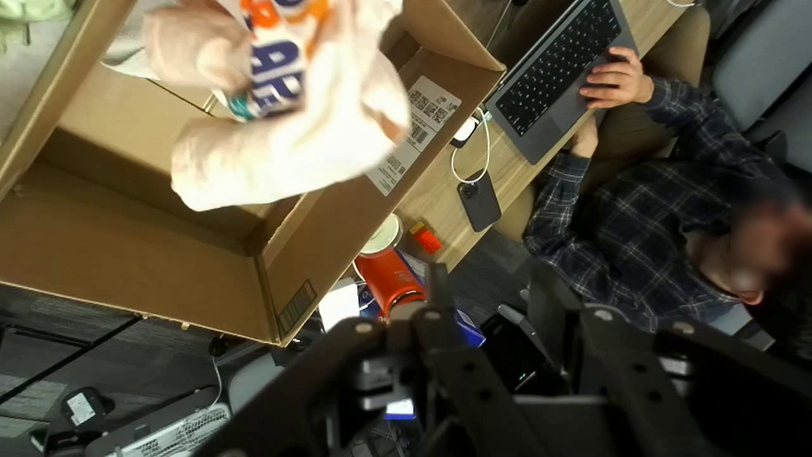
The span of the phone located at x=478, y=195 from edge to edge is 7.6 centimeters.
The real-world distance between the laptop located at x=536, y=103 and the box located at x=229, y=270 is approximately 65.4 centimeters.
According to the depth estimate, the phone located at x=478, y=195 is 100.1 centimeters from the camera.
